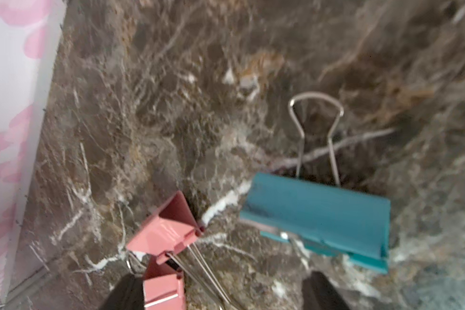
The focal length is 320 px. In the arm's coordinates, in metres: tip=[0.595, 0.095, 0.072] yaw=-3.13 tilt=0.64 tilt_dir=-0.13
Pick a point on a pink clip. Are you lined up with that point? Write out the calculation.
Pink clip: at (169, 231)
Where the gripper would land, going straight down: (270, 229)
Error right in the image ~ -0.062 m
Error up in the image ~ -0.039 m
Image right, in the arm's axes = (cos(yaw), sin(yaw)) = (cos(-3.13), sin(-3.13)) = (-1.000, -0.012)
Image up, in the arm's axes = (-sin(yaw), cos(yaw)) = (0.012, -1.000)
Move = error right * image right + error up * image up = -0.062 * (-1.000, -0.012) + (-0.039) * (0.012, -1.000) = (0.062, 0.040) m
Goal = tip + move = (0.595, 0.095) + (0.062, 0.040) = (0.657, 0.135) m
Length of the move = sqrt(0.062**2 + 0.040**2) = 0.074 m
Lined up (within 0.02 m)? 0.074 >= 0.02, so no
